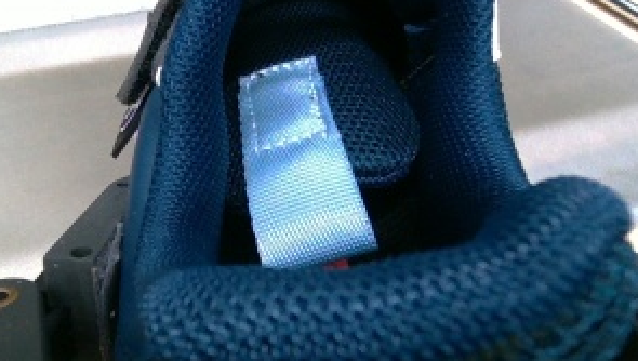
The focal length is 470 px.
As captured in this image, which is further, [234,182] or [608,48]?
[608,48]

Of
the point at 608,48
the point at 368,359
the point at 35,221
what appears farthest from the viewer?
the point at 608,48

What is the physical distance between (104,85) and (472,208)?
0.23 m

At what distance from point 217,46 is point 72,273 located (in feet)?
0.15

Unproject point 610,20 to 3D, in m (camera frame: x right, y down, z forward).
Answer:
(0.201, -0.111, 0.341)

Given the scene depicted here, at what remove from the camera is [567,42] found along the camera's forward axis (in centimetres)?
31.5

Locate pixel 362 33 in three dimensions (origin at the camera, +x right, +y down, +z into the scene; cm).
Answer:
(0.9, -3.1, 10.0)

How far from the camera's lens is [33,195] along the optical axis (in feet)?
0.65

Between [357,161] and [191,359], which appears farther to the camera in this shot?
[357,161]

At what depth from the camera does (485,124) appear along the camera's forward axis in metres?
0.08

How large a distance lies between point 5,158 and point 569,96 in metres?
0.30

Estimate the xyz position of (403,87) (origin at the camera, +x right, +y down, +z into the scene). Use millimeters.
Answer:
(17, -19, 97)

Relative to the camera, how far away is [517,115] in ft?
0.85

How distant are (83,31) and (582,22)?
33.0 centimetres

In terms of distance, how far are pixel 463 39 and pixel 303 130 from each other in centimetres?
3.3

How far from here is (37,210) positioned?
0.628ft

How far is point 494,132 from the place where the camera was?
84mm

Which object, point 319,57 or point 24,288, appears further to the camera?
point 319,57

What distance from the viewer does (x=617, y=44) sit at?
0.32 metres

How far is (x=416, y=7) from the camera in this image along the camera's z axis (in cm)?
9.5

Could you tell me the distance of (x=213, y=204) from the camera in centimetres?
7.9

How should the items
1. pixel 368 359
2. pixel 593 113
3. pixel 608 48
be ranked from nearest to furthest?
pixel 368 359
pixel 593 113
pixel 608 48

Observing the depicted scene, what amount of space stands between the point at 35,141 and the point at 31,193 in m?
0.03
